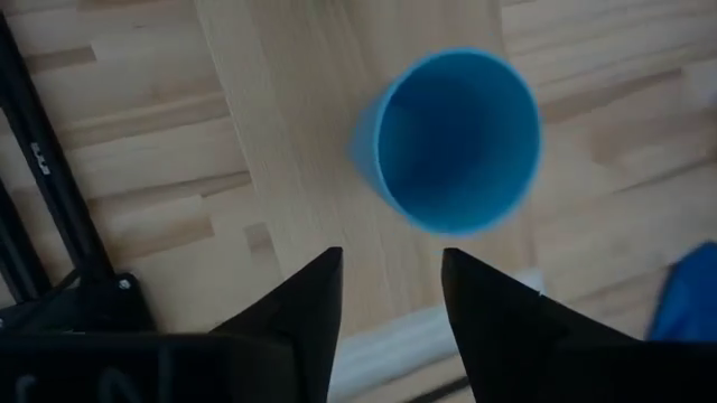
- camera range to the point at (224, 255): 37.7 cm
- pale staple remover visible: N
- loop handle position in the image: not in the image
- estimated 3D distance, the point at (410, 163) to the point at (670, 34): 44.8 cm
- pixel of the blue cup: (455, 141)
